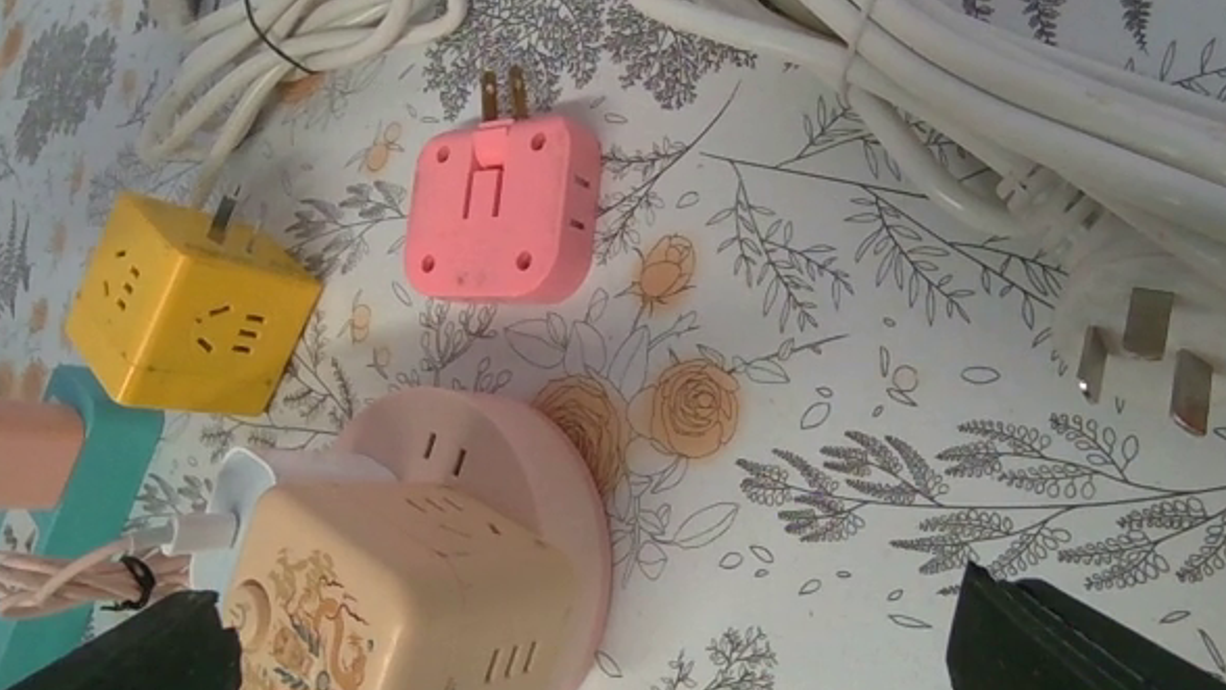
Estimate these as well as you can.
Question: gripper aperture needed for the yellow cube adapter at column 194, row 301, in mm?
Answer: The yellow cube adapter at column 194, row 301: about 78mm.

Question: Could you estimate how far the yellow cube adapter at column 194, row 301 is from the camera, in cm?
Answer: Somewhere near 30.2cm.

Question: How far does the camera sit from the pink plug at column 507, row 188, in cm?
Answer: 26.9cm.

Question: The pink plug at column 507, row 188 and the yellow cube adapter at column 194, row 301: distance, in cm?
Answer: It's about 11.9cm.

